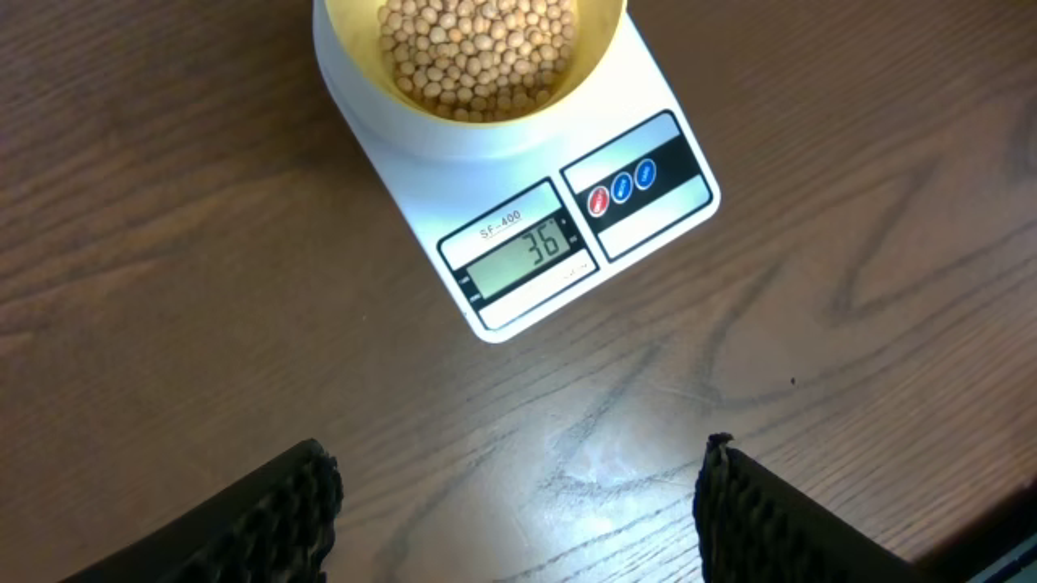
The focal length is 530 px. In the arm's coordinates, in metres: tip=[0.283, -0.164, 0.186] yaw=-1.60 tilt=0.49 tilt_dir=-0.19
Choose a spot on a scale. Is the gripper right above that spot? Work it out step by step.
Scale: at (541, 201)
Going straight down, the gripper lands at: (490, 363)
Error right in the image: about 0.026 m
Error up in the image: about 0.085 m
Image right, in the arm's axes = (cos(yaw), sin(yaw)) = (cos(-1.60), sin(-1.60)) = (-0.029, -1.000)
Image up, in the arm's axes = (-sin(yaw), cos(yaw)) = (1.000, -0.029)
Move = error right * image right + error up * image up = 0.026 * (-0.029, -1.000) + 0.085 * (1.000, -0.029) = (0.084, -0.028) m
Target = tip + move = (0.283, -0.164) + (0.084, -0.028) = (0.367, -0.192) m
Distance to move = sqrt(0.084^2 + (-0.028)^2) = 0.089 m
Lined up (within 0.02 m)? 0.089 >= 0.02, so no
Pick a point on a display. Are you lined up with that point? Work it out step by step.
Display: at (538, 245)
Going straight down, the gripper lands at: (490, 363)
Error right in the image: about 0.024 m
Error up in the image: about 0.063 m
Image right, in the arm's axes = (cos(yaw), sin(yaw)) = (cos(-1.60), sin(-1.60)) = (-0.029, -1.000)
Image up, in the arm's axes = (-sin(yaw), cos(yaw)) = (1.000, -0.029)
Move = error right * image right + error up * image up = 0.024 * (-0.029, -1.000) + 0.063 * (1.000, -0.029) = (0.062, -0.026) m
Target = tip + move = (0.283, -0.164) + (0.062, -0.026) = (0.345, -0.190) m
Distance to move = sqrt(0.062^2 + (-0.026)^2) = 0.067 m
Lined up (within 0.02 m)? 0.067 >= 0.02, so no
